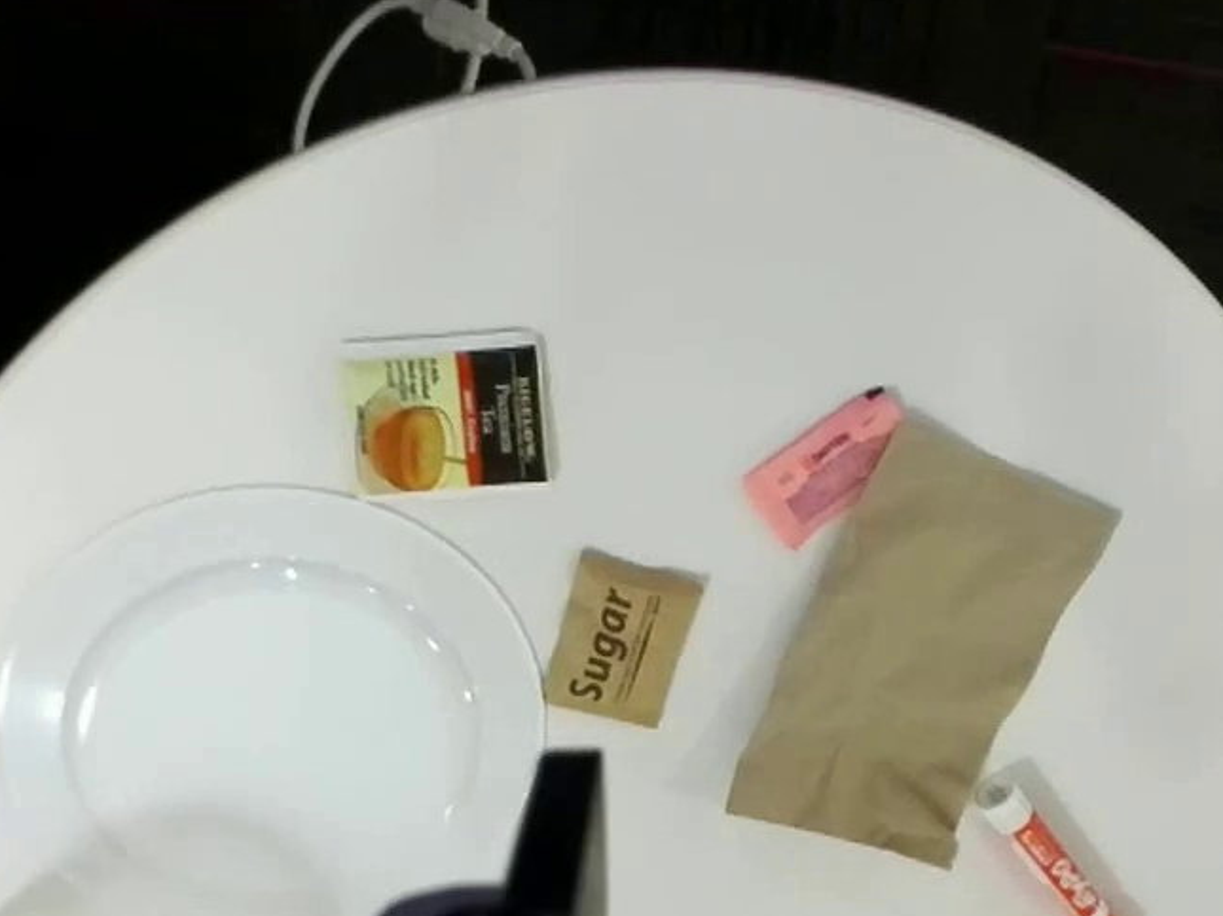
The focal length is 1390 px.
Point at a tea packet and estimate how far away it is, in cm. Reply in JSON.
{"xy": [454, 416], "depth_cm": 46.8}
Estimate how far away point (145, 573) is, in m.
0.470
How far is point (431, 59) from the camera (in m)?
1.103
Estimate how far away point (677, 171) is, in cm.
45.0
